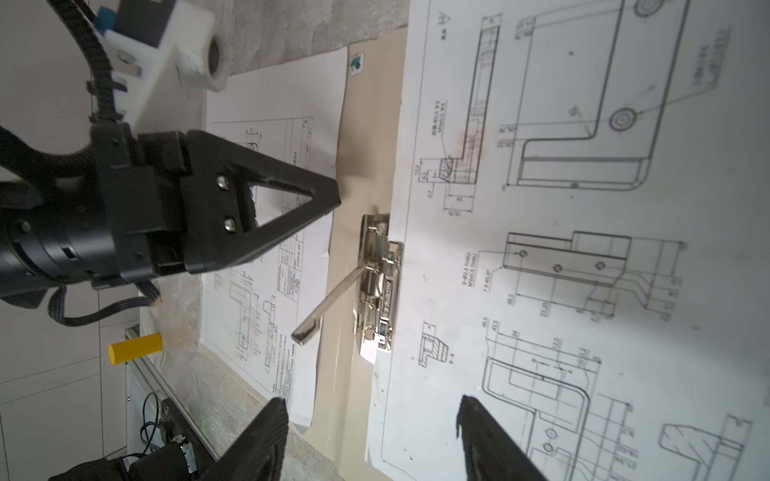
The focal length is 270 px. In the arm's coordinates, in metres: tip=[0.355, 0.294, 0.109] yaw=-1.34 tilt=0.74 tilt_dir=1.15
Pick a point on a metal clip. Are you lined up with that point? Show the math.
Metal clip: at (377, 275)
Where the gripper would land if lowered vertically: (453, 337)
Error right in the image ≈ -0.054 m
Error up in the image ≈ 0.032 m
Image right, in the arm's axes = (cos(yaw), sin(yaw)) = (cos(-1.34), sin(-1.34)) = (0.229, -0.973)
Image up, in the arm's axes = (-sin(yaw), cos(yaw)) = (0.973, 0.229)
Move = error right × image right + error up × image up = -0.054 × (0.229, -0.973) + 0.032 × (0.973, 0.229) = (0.019, 0.060) m
Target = tip + move = (0.355, 0.294) + (0.019, 0.060) = (0.374, 0.354) m
Length of the move = √(0.019² + 0.060²) = 0.063 m
Lined up (within 0.02 m)? 0.063 ≥ 0.02, so no
